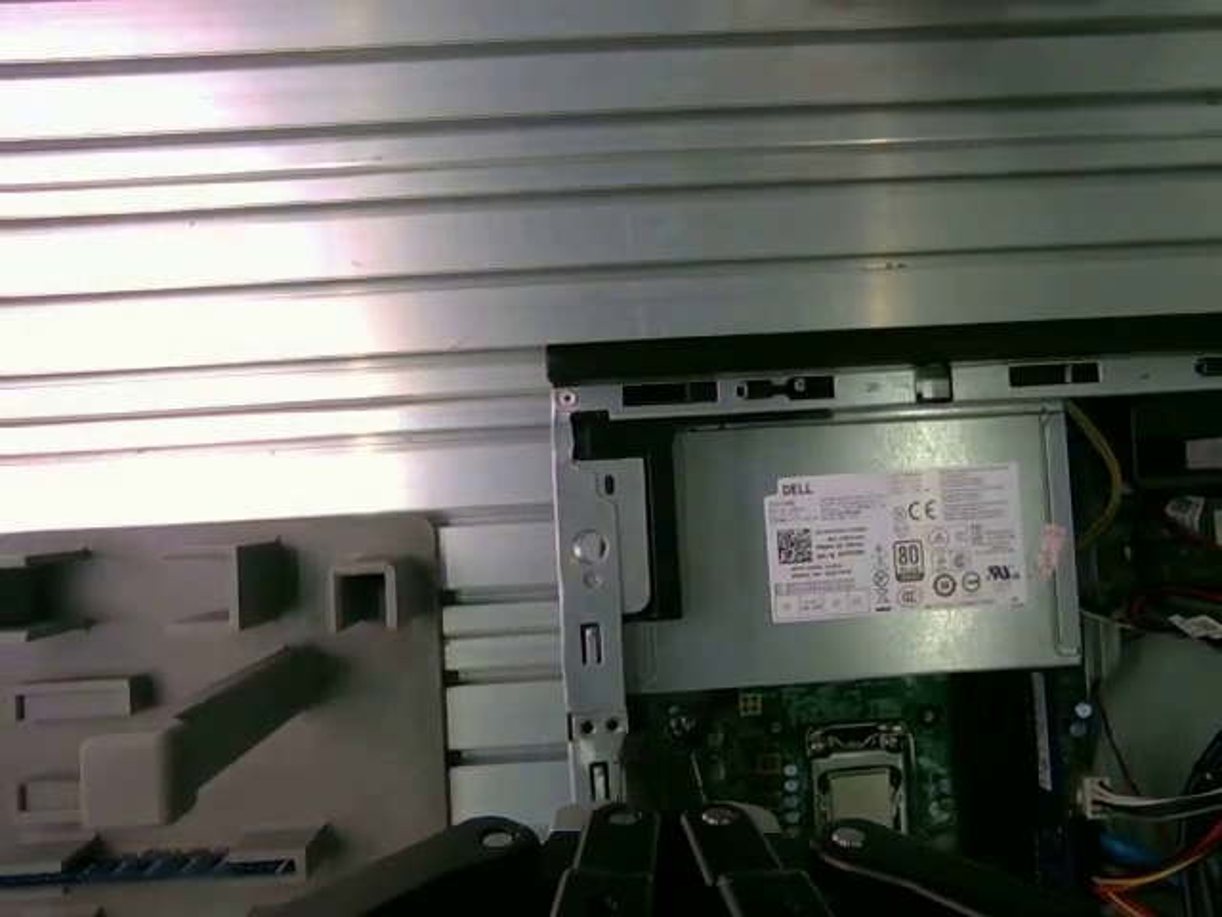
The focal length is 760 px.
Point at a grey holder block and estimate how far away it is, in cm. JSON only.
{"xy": [260, 587], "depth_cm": 35.0}
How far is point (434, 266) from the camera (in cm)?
38.2
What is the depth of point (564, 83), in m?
0.386
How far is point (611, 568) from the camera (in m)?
0.209
